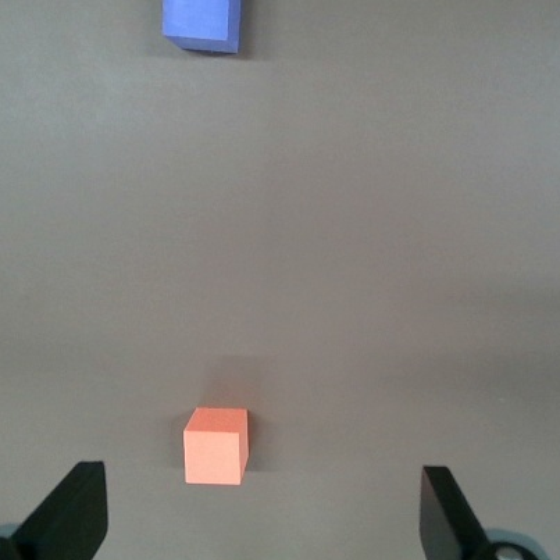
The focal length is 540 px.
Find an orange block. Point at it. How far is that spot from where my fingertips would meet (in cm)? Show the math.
Where the fingertips would meet: at (268, 475), depth ≈ 16.4 cm
Orange block: at (214, 437), depth ≈ 57.6 cm
Ahead = object depth - fingertip depth = 57.6 - 16.4 = 41.2 cm
Right of the fingertips ≈ -8.5 cm
Down from the fingertips ≈ 10.9 cm
Total distance = √(ahead² + right² + down²) = √(41.2² + (-8.5)² + 10.9²) = 43.5 cm
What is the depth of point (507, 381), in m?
0.61
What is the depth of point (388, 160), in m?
0.56
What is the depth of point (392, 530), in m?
0.66
